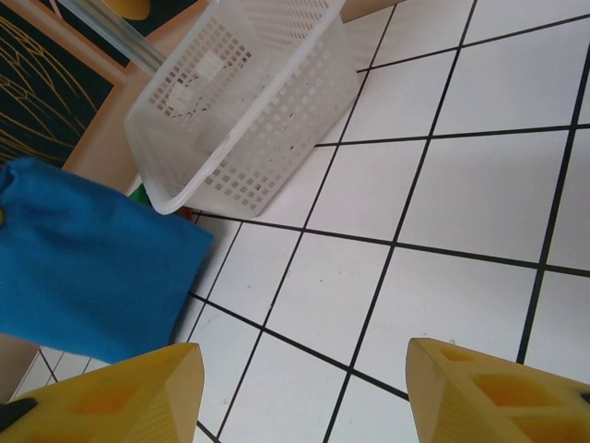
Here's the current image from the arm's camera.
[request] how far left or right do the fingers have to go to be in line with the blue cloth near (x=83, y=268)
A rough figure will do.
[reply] left 0.20 metres
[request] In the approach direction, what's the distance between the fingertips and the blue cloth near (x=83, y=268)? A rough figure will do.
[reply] 0.21 metres
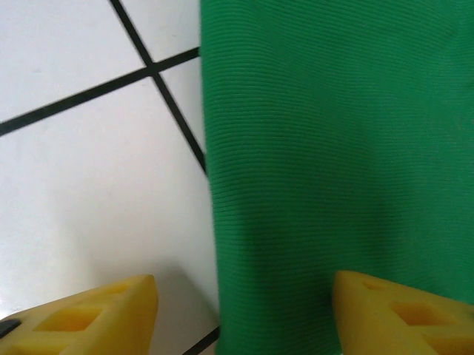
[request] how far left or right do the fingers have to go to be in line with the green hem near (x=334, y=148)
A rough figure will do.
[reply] right 0.04 metres
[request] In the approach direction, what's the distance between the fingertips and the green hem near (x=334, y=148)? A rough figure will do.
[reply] 0.04 metres
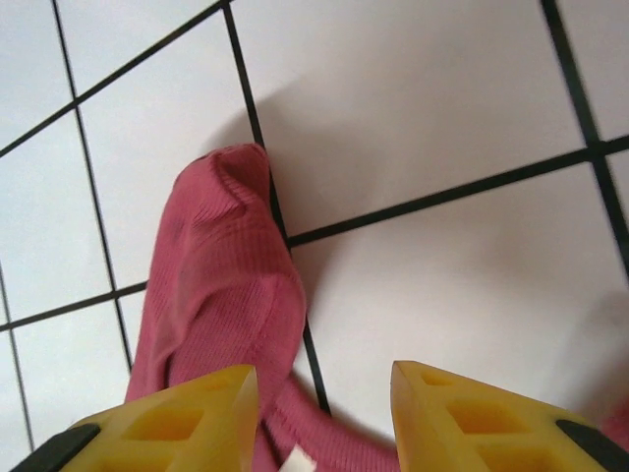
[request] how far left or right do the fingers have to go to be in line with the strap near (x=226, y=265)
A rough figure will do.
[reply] left 0.03 metres
